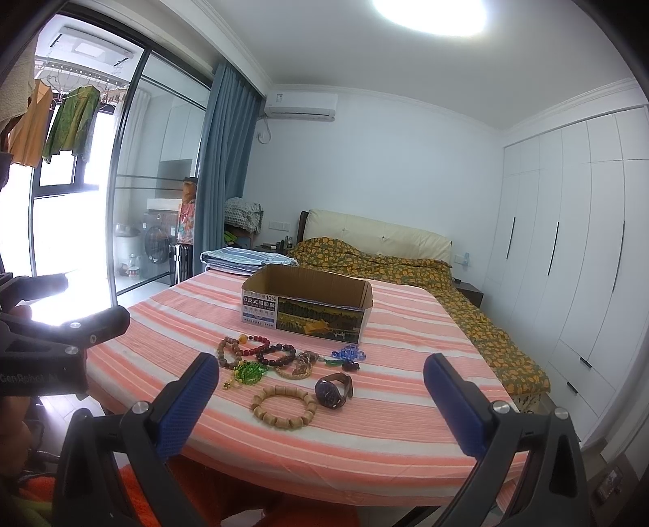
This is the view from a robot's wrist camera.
Teleop here, how wide is the cardboard box at (303,300) so I can set the jaws? Give it in cm. 28.1cm
The cardboard box at (303,300) — depth? Give it in cm. 51.9cm
